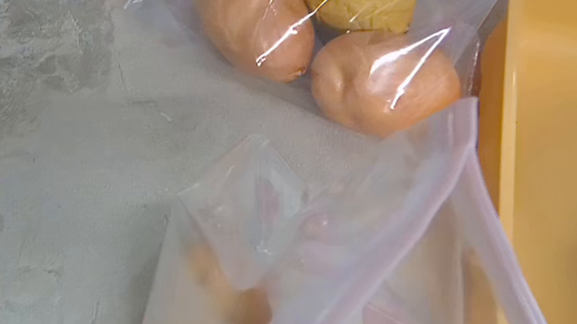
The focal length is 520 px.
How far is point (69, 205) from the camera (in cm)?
33.7
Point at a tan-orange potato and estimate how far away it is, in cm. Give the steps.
Pixel: (380, 81)
Edge pixels: (320, 108), (437, 49)
Size in the image = sqrt((437 - 320)^2 + (108 - 49)^2) = 131 px
Physical size: about 7.7 cm
Depth = focal length * physical size / size in the image = 520 * 7.7 / 131 = 30.6 cm
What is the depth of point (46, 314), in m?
0.317
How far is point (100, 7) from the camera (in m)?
0.379
